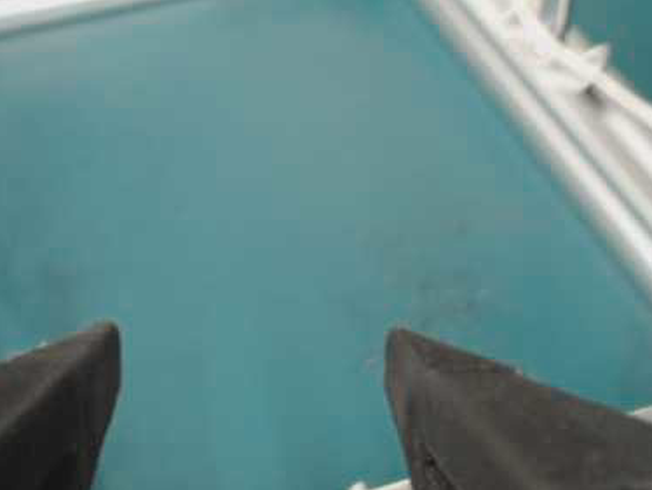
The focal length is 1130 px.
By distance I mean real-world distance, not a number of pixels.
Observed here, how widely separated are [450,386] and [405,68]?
37.7 centimetres

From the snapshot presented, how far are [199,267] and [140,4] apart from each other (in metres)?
0.174

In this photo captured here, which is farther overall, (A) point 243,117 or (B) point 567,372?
(A) point 243,117

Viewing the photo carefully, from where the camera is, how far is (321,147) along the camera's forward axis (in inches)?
17.65

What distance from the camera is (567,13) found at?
0.433 metres

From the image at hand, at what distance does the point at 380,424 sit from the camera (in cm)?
35.0

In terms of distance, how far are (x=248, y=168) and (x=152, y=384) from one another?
111 millimetres

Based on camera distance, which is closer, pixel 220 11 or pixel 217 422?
pixel 217 422

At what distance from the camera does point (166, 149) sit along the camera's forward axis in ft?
1.468

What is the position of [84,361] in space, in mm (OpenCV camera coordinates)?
(-27, 13, 127)

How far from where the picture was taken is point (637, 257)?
39.0 cm

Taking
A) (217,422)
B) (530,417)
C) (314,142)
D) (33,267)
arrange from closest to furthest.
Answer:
(530,417) < (217,422) < (33,267) < (314,142)

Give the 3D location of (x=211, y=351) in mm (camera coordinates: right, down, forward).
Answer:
(-38, 35, 371)

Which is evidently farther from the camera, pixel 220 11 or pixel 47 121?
pixel 220 11

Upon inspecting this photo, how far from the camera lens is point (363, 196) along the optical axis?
427 millimetres

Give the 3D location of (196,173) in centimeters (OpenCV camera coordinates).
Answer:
(-5.0, -2.7, 43.7)

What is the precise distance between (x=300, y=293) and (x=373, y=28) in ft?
0.538

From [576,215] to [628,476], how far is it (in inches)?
13.38

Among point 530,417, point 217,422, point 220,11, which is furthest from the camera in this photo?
point 220,11

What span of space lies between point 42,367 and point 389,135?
0.344 meters

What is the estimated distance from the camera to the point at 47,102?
0.470 m

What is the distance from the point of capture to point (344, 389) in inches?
14.17

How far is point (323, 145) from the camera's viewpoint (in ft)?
1.473
